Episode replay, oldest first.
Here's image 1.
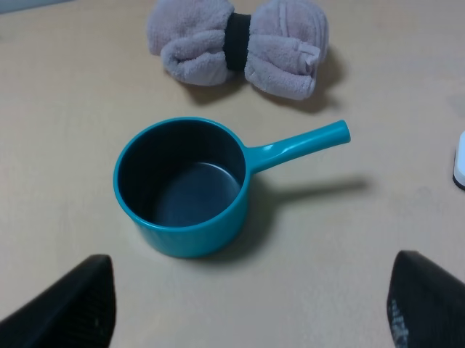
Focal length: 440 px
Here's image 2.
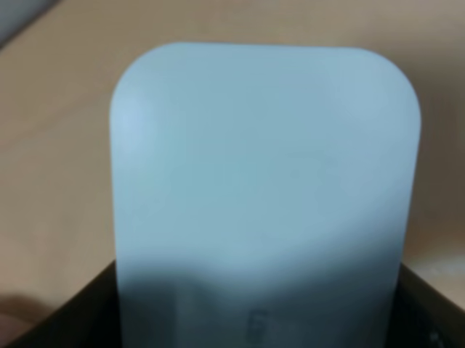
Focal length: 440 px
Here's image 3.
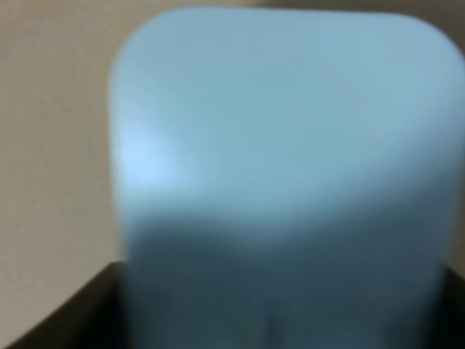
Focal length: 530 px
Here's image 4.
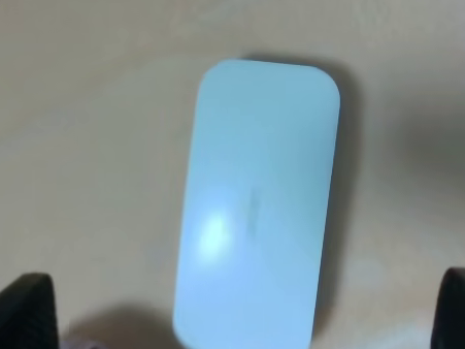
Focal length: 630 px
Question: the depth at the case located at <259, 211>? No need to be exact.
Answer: Its depth is about 26 cm.

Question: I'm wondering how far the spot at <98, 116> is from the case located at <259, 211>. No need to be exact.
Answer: Around 9 cm.

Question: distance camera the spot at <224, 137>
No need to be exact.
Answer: Estimated at 26 cm.

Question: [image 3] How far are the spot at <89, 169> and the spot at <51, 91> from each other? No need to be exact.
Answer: I'd say 2 cm.

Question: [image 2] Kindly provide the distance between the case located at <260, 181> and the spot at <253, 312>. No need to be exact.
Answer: Looks like 3 cm.

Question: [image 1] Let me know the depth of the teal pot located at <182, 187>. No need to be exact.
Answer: Estimated at 40 cm.

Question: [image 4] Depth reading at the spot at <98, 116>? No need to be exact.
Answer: It's 29 cm away.

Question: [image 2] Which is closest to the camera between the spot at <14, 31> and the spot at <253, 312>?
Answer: The spot at <253, 312> is closer to the camera.

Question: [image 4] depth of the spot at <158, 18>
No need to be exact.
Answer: 29 cm or so.

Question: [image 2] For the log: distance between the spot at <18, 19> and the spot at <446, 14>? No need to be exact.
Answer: Just about 26 cm.

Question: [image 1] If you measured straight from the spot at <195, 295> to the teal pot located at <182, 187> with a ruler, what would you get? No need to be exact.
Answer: About 10 cm.

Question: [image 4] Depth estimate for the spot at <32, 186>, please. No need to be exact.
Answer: About 30 cm.

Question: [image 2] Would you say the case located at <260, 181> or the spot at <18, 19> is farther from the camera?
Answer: The spot at <18, 19> is the more distant one.

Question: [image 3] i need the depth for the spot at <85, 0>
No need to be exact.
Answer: 13 cm from the camera.

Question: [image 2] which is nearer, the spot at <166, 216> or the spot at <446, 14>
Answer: The spot at <166, 216> is closer to the camera.

